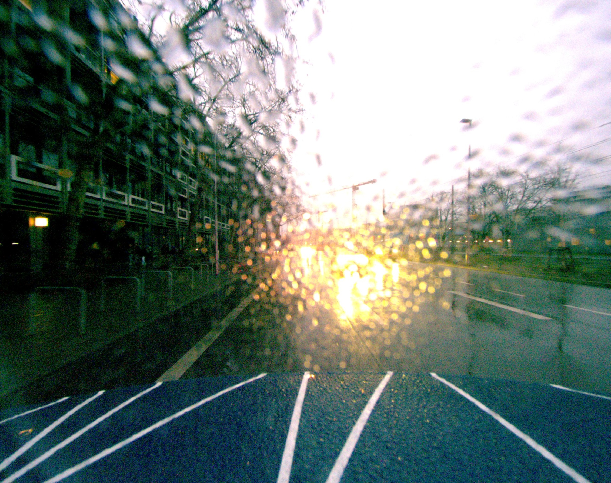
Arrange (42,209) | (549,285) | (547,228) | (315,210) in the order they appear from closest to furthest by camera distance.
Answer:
1. (549,285)
2. (42,209)
3. (547,228)
4. (315,210)

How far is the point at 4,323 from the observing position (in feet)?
17.7

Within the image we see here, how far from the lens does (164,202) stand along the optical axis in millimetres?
23492

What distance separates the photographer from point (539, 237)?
4394 centimetres

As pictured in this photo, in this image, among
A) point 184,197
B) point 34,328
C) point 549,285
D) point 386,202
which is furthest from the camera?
point 386,202

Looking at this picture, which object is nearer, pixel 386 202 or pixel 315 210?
pixel 386 202

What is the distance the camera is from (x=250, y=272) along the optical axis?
1612cm

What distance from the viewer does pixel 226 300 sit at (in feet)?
26.0

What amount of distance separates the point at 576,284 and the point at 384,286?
6.18 metres

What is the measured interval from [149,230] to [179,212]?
3485 millimetres

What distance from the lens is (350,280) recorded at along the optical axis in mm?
14011

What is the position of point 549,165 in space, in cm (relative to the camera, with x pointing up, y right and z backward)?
(330, 1072, -1077)

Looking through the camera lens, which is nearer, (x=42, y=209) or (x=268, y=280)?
(x=268, y=280)

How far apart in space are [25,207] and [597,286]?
22740 millimetres

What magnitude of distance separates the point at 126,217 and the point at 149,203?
296 cm

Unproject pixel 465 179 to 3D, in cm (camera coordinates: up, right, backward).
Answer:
(1610, 4203, -6458)

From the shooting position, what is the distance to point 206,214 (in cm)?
3700

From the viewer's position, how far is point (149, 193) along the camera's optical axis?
20873mm

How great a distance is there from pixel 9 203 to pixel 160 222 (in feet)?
44.8

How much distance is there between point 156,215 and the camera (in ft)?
72.4

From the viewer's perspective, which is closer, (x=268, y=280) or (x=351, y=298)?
(x=351, y=298)

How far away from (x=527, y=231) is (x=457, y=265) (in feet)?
148

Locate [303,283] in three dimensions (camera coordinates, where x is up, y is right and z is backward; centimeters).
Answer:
(-188, -8, -1082)
